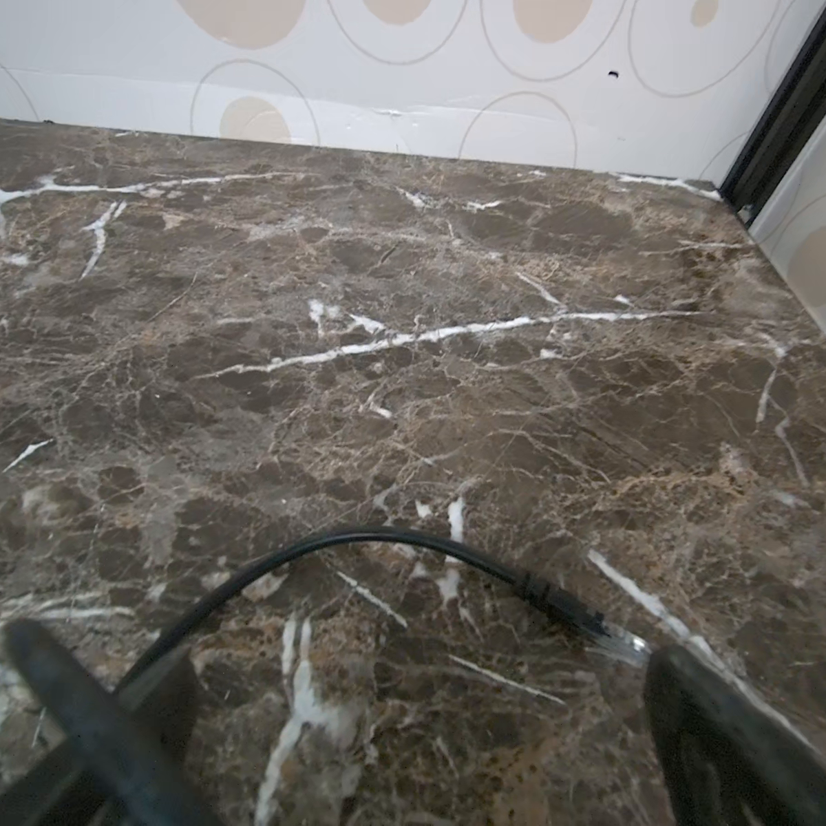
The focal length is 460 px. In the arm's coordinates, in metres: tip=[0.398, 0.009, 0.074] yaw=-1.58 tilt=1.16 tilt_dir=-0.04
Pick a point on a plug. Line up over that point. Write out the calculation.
Plug: at (587, 621)
Where the gripper would land: (405, 723)
Offset right in the image ≈ 0.065 m
Offset up in the image ≈ 0.029 m
Image right, in the arm's axes = (cos(yaw), sin(yaw)) = (cos(-1.58), sin(-1.58)) = (-0.009, -1.000)
Image up, in the arm's axes = (-sin(yaw), cos(yaw)) = (1.000, -0.009)
Move = offset right × image right + offset up × image up = 0.065 × (-0.009, -1.000) + 0.029 × (1.000, -0.009) = (0.028, -0.065) m
Goal = tip + move = (0.398, 0.009) + (0.028, -0.065) = (0.426, -0.056) m
Distance to move = √(0.028² + (-0.065)²) = 0.071 m
Lined up to begin with (within 0.02 m)? 0.071 ≥ 0.02, so no
